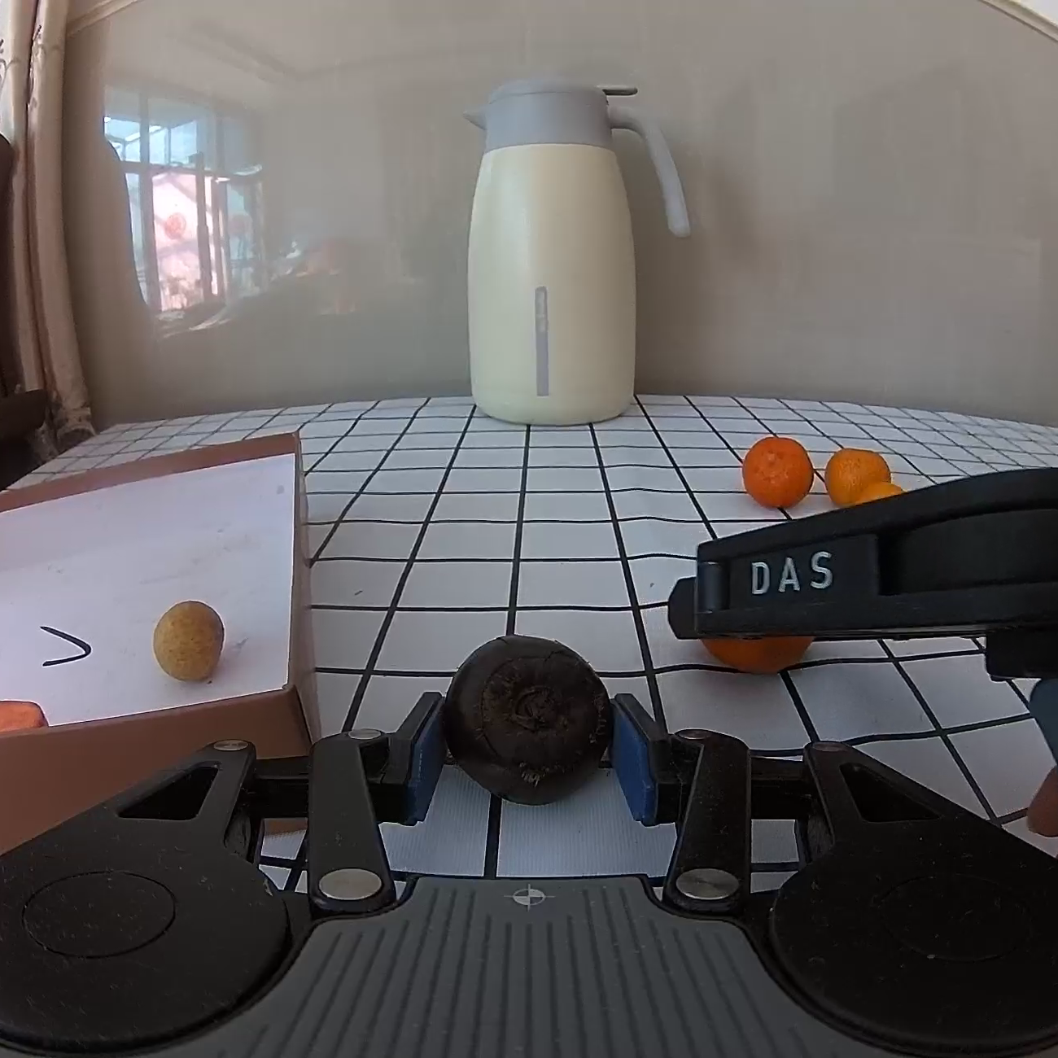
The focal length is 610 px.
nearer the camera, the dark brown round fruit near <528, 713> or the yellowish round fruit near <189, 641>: the dark brown round fruit
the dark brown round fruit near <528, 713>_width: 4 cm
